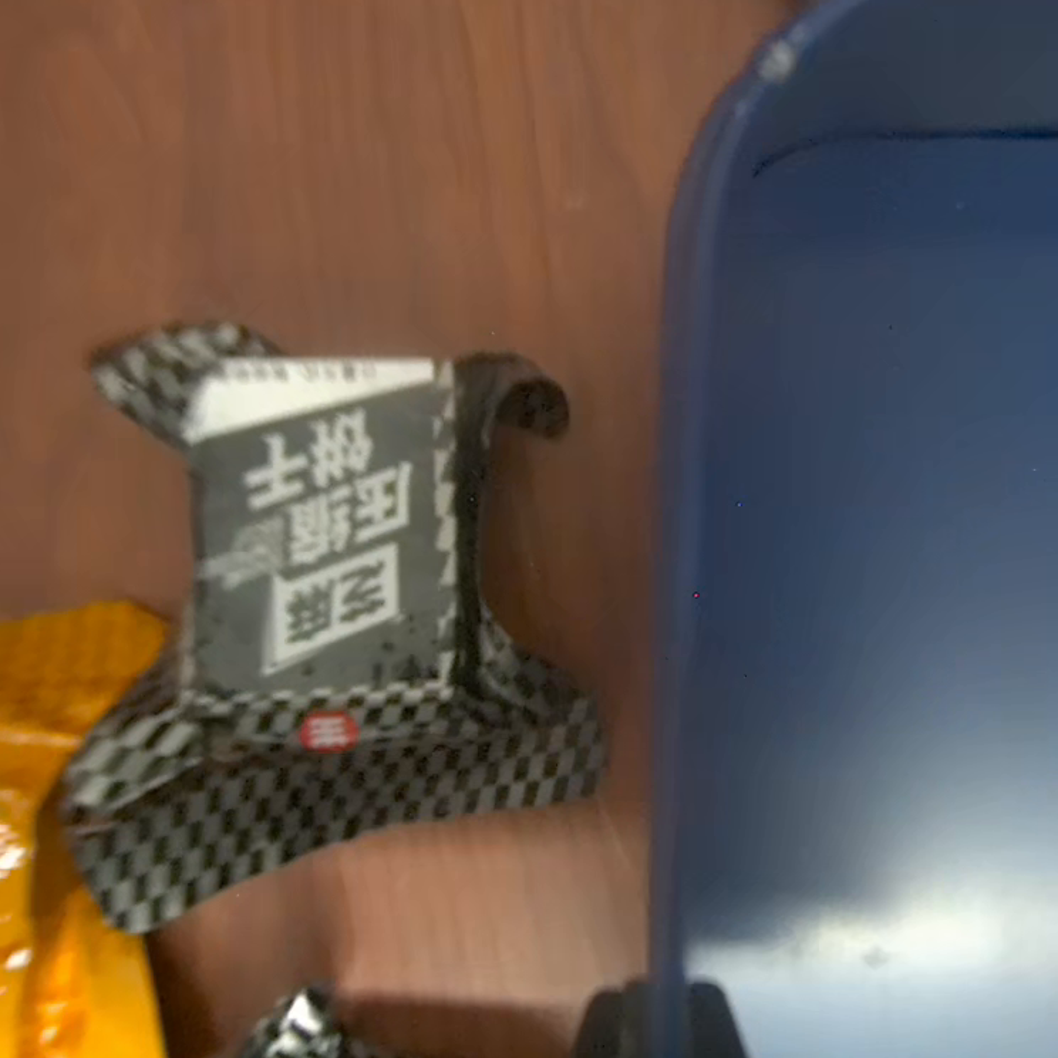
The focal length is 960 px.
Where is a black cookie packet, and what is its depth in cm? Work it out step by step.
Location: (346, 707)
Edge pixels: (287, 357), (339, 840)
Size in pixels = sqrt((339 - 287)**2 + (840 - 357)**2) = 486 px
Physical size ~ 6.3 cm
Depth = focal length * physical size / size in pixels = 960 * 6.3 / 486 = 12.4 cm
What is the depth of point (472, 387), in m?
0.127
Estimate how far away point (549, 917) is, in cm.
14.5
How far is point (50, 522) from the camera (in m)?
0.143
